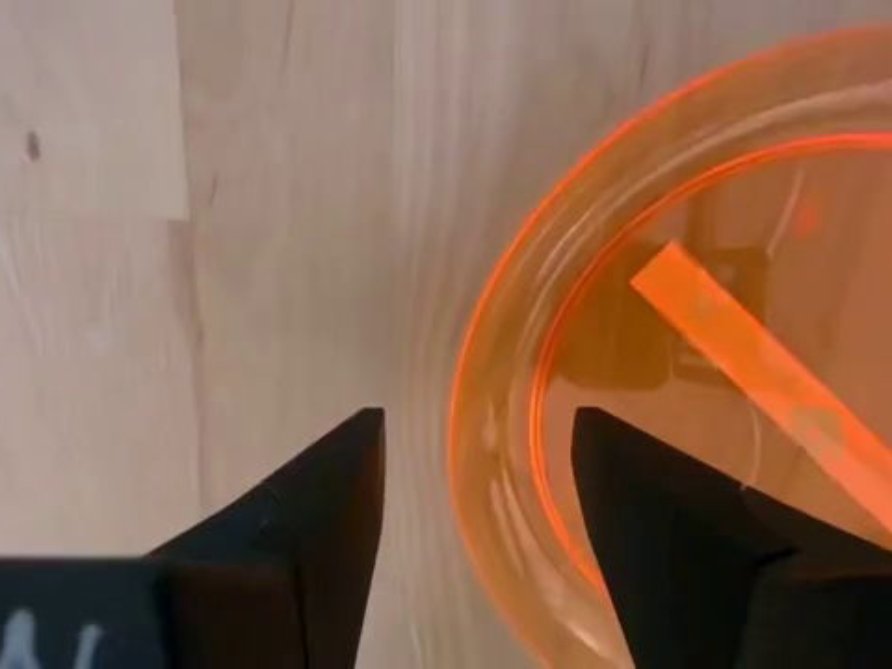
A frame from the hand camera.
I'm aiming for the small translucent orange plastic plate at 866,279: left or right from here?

right

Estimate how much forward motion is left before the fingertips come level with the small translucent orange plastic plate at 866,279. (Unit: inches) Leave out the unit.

0.9

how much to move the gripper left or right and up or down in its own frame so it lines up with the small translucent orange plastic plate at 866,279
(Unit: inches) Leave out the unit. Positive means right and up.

[3.1, 1.0]

